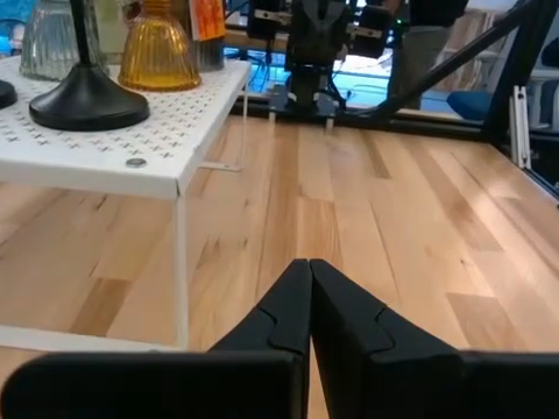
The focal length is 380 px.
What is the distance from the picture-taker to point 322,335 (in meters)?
0.086

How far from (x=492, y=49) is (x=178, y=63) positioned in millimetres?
686

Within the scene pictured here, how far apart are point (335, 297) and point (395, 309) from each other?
0.908ft

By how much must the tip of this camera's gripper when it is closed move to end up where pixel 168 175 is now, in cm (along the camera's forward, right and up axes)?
(8.0, -6.5, 3.7)

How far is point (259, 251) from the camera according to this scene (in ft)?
1.243

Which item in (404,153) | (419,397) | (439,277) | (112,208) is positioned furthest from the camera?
(404,153)

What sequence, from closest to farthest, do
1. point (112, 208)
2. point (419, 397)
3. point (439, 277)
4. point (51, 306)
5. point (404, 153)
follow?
point (419, 397), point (51, 306), point (439, 277), point (112, 208), point (404, 153)

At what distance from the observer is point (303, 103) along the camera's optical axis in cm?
71.8

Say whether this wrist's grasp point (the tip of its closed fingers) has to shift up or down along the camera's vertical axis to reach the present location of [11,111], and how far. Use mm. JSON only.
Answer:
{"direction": "up", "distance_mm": 85}

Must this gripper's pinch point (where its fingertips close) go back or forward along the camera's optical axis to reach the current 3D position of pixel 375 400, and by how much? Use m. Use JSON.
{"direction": "back", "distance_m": 0.054}

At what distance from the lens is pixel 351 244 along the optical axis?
1.328 feet

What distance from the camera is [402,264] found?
1.261 ft

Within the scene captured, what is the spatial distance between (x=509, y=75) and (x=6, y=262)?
837 mm

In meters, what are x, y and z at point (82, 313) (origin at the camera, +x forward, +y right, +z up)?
(0.291, -0.155, -0.082)

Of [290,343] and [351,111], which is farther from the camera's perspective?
[351,111]

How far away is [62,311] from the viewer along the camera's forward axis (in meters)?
0.290

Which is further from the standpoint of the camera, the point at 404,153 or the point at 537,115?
the point at 537,115

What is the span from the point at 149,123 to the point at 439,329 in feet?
0.918

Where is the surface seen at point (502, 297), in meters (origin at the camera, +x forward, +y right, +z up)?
(0.359, 0.213, -0.084)

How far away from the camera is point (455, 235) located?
443 millimetres

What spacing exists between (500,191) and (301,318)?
59.0 cm

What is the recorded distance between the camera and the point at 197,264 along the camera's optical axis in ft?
1.156

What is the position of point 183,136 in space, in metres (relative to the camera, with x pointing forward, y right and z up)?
(0.235, -0.060, 0.045)

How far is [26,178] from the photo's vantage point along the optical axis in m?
0.191

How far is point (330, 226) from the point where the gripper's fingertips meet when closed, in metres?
0.326

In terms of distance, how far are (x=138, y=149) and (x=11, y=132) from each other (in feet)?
0.251

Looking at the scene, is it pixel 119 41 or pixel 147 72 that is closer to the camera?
pixel 147 72
